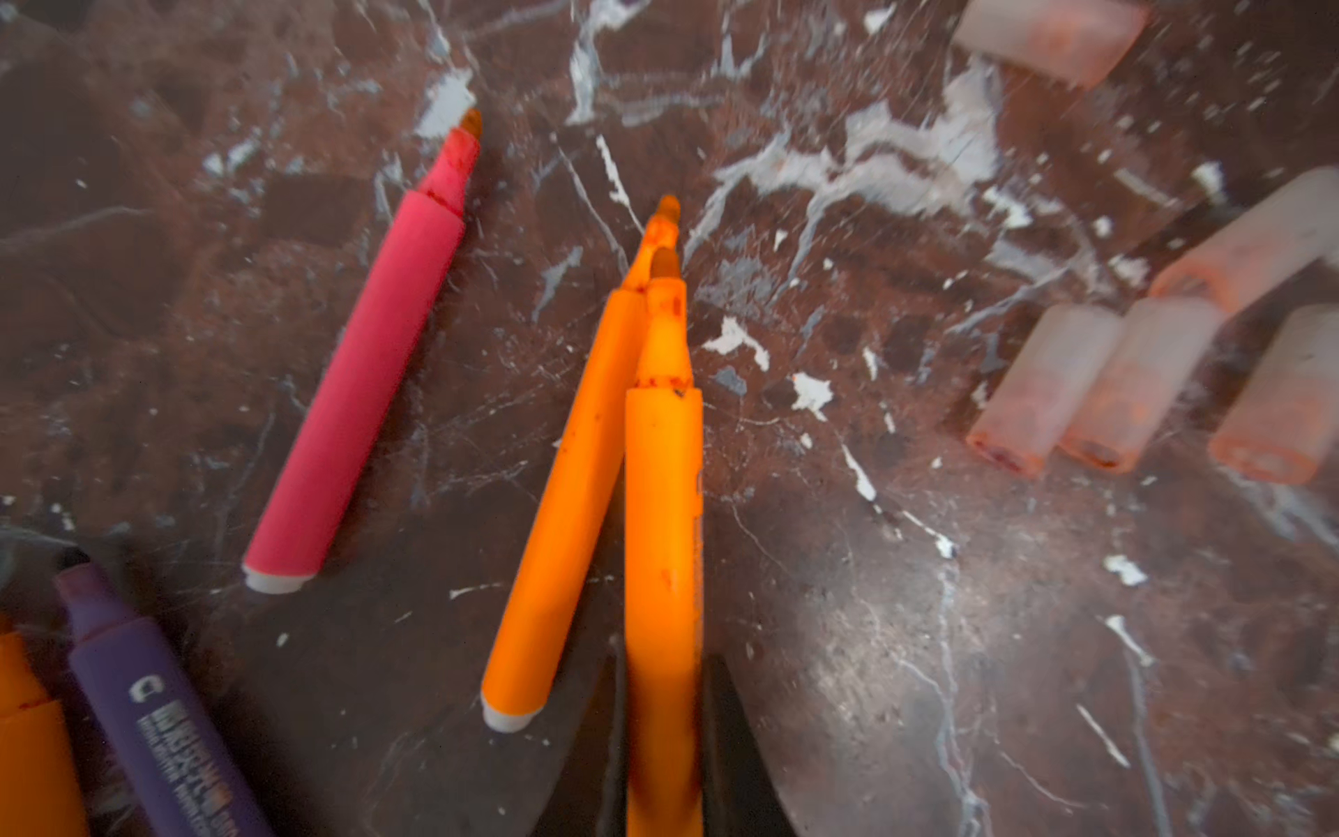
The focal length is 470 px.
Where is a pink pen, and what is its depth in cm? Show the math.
Pixel: (363, 377)
Edge pixels: (269, 593), (477, 110)
Size in pixels = √((477 - 269)² + (593 - 110)²) = 526 px
Real size ≈ 12.4 cm
Depth = focal length × real size / size in pixels = 470 × 12.4 / 526 = 11.1 cm
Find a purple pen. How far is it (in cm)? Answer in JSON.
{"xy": [145, 710], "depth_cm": 11.4}
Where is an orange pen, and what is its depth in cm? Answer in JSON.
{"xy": [663, 508], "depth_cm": 8.2}
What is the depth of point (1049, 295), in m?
0.116
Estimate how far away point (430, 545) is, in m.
0.123
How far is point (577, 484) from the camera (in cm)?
10.9
